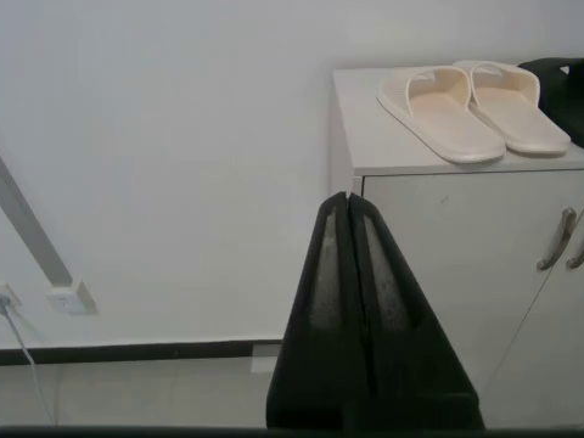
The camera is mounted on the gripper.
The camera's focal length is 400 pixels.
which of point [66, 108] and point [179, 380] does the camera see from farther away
point [179, 380]

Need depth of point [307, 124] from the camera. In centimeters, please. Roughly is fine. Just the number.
55

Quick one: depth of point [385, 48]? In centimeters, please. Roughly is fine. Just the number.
50

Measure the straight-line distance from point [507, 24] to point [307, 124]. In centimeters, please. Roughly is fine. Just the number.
28

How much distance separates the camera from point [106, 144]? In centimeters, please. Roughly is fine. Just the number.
57

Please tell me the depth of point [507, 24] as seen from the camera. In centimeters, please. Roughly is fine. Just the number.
48

